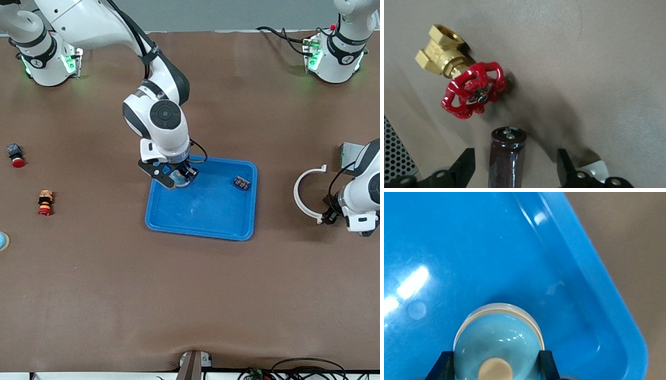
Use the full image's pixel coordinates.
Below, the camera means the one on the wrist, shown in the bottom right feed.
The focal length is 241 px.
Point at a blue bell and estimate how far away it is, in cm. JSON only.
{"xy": [497, 359], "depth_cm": 13.7}
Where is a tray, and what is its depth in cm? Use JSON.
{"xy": [405, 235], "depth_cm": 18.4}
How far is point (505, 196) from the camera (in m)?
0.178
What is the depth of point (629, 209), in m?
0.182
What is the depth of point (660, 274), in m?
0.190
